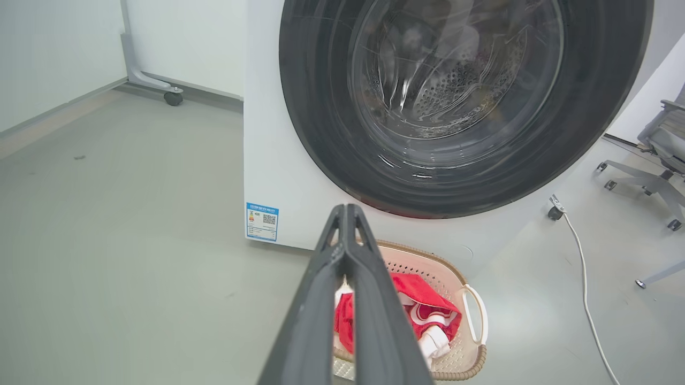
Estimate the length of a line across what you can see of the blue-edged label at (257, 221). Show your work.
Physical span ~ 7.0 cm
Endpoints: (246, 220), (277, 224)
Span in pixels = sqrt((277 - 246)**2 + (224 - 220)**2) = 31 px
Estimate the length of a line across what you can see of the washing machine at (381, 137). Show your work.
Physical span ~ 57.2 cm
Endpoints: (244, 137), (599, 137)
Span in pixels = 599 - 244 = 355 px
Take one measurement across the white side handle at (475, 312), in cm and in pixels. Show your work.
Physical span ~ 11.0 cm
Endpoints: (467, 284), (484, 344)
Span in pixels = sqrt((484 - 467)**2 + (344 - 284)**2) = 62 px
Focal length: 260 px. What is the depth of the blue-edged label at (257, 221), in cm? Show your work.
Distance from the camera = focal length * physical span / span in pixels = 260 * 7.0 / 31 = 58.7 cm
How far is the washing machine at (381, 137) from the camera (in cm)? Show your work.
Distance from the camera = focal length * physical span / span in pixels = 260 * 57.2 / 355 = 41.9 cm
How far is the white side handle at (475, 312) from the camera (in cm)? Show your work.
Distance from the camera = focal length * physical span / span in pixels = 260 * 11.0 / 62 = 46.1 cm
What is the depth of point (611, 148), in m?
2.620
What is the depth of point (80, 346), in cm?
41.4
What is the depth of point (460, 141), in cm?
46.5
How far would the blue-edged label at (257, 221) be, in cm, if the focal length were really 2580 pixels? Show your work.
Distance from the camera = focal length * physical span / span in pixels = 2580 * 7.0 / 31 = 582.6 cm
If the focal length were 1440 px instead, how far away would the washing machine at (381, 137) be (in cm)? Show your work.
Distance from the camera = focal length * physical span / span in pixels = 1440 * 57.2 / 355 = 232.0 cm
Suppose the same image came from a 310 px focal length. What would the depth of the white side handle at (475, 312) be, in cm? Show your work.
Distance from the camera = focal length * physical span / span in pixels = 310 * 11.0 / 62 = 55.0 cm
